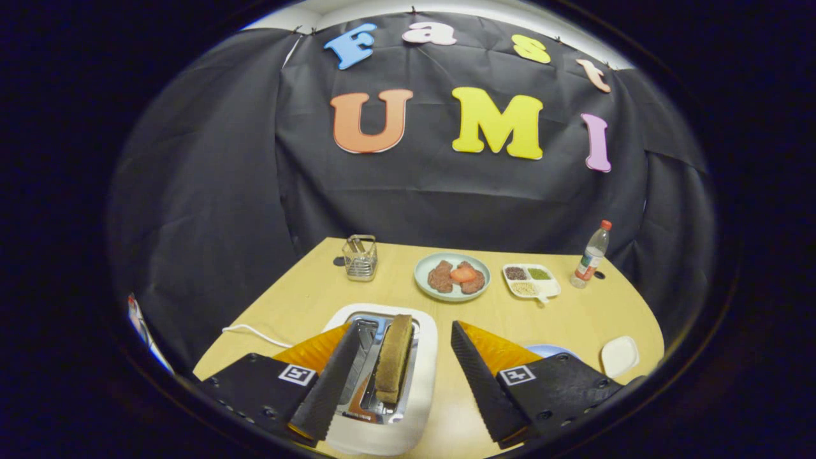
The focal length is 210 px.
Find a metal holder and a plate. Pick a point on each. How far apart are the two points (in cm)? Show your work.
Metal holder: pixel (366, 266), depth ≈ 49.0 cm
Plate: pixel (454, 259), depth ≈ 58.9 cm
Offset across the image ≈ 23.5 cm
Depth offset = 58.9 - 49.0 = 9.9 cm
Distance = √(offset across the image² + depth offset²) = √(23.5² + 9.9²) = 25.5 cm
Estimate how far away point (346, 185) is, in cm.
74.6
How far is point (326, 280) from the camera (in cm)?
50.0
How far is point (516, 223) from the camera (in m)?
0.740
